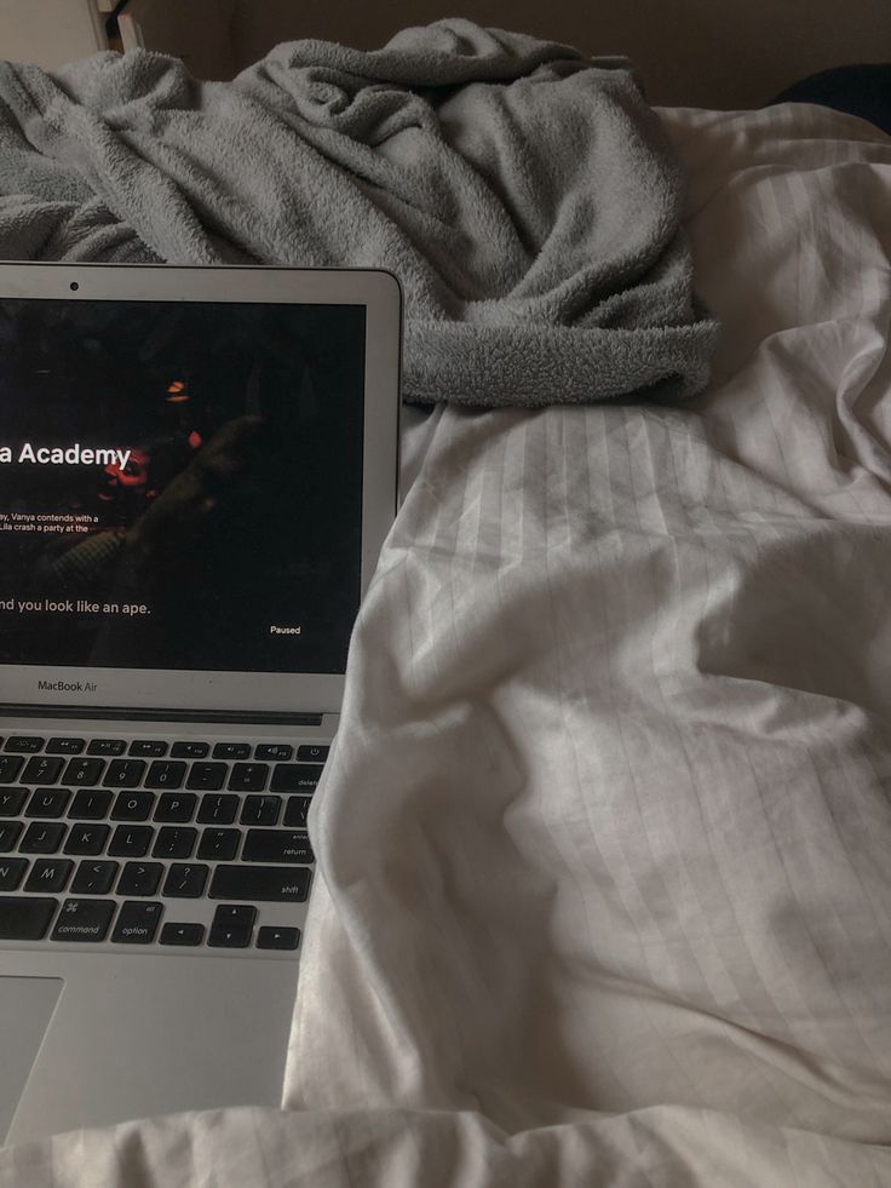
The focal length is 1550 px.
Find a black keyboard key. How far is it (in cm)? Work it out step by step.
Location: (260, 883)
Edges: (211, 883), (309, 884)
Size in pixels = √((309 - 211)² + (884 - 883)²) = 98 px
Actual size ≈ 3.9 cm
Depth = focal length × actual size / size in pixels = 1550 × 3.9 / 98 = 61.7 cm
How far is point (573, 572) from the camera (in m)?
0.61
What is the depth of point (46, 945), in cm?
59.9
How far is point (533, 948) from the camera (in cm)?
57.2
